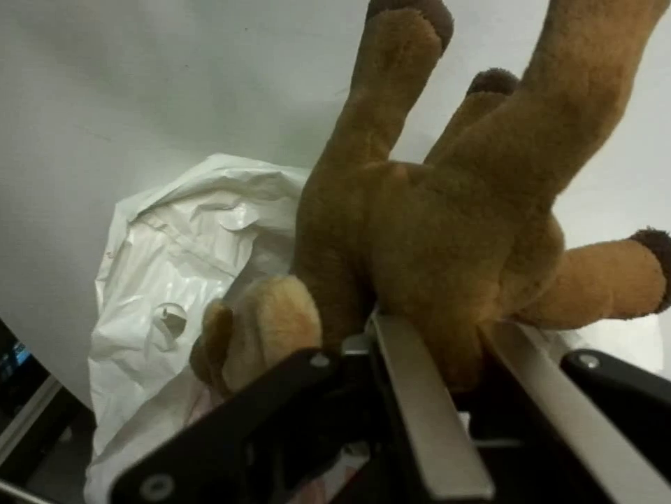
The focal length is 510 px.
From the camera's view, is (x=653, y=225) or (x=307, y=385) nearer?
(x=307, y=385)

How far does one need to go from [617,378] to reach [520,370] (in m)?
0.025

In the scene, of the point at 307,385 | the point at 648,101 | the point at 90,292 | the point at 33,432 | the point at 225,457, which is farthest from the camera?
the point at 33,432

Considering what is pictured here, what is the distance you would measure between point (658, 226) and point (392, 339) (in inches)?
9.09

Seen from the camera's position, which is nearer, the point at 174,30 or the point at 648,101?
the point at 648,101

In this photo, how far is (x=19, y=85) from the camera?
0.344 metres

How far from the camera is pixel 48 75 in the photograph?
33.2 cm

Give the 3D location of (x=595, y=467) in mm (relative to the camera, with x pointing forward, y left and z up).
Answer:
(78, -39, -32)

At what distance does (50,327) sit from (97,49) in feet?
1.174

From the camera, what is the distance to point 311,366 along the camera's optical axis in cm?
11.4

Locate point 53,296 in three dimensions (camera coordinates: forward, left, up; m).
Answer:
(0.508, 0.282, -0.044)

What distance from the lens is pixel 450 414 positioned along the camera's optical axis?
0.093m

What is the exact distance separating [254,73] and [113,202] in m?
0.174

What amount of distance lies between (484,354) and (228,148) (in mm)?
249

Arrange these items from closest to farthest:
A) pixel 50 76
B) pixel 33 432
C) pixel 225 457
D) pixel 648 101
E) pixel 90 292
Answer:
1. pixel 225 457
2. pixel 648 101
3. pixel 50 76
4. pixel 90 292
5. pixel 33 432

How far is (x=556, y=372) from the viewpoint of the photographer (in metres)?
0.108

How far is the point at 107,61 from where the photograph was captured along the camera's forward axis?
1.026 feet

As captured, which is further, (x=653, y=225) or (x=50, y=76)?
(x=50, y=76)

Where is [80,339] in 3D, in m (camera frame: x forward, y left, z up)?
(0.553, 0.278, -0.096)

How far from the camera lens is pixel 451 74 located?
10.24 inches

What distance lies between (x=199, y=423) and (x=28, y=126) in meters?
0.357

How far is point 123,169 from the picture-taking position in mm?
368

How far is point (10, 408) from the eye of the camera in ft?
6.916
